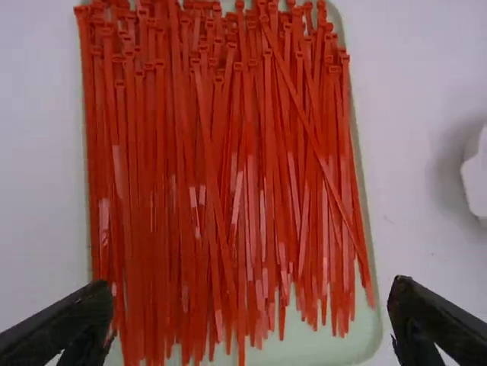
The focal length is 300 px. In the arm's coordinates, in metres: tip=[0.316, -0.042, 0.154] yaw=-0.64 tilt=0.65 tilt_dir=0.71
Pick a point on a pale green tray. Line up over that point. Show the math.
Pale green tray: at (345, 345)
Going straight down, the gripper lands at: (219, 259)
Gap right in the picture ≈ 0.123 m
Gap up in the picture ≈ -0.085 m
Picture right, in the arm's axes = (cos(yaw), sin(yaw)) = (cos(-0.64), sin(-0.64)) = (0.802, -0.597)
Picture up, in the arm's axes = (-sin(yaw), cos(yaw)) = (0.597, 0.802)
Move = gap right * picture right + gap up * picture up = 0.123 * (0.802, -0.597) + (-0.085) * (0.597, 0.802) = (0.048, -0.142) m
New position = tip + move = (0.316, -0.042) + (0.048, -0.142) = (0.364, -0.184) m
Distance to move = sqrt(0.048^2 + (-0.142)^2) = 0.150 m
Lined up to begin with (within 0.02 m)? 0.150 >= 0.02, so no
